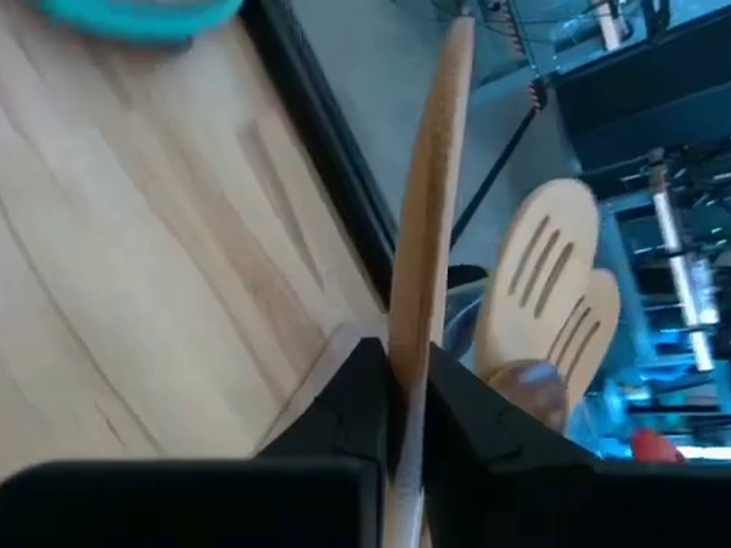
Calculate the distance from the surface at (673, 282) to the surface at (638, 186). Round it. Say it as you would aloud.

sixty-seven centimetres

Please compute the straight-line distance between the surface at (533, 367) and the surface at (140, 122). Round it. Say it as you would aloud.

twenty centimetres

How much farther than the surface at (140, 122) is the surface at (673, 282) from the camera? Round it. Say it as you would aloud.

two hundred ninety-eight centimetres

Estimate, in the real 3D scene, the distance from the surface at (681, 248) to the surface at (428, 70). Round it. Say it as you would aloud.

one hundred eighty-four centimetres

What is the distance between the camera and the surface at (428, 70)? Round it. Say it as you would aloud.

two hundred sixty-seven centimetres

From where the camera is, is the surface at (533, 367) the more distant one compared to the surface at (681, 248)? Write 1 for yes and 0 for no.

0

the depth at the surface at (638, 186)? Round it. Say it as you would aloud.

three hundred six centimetres

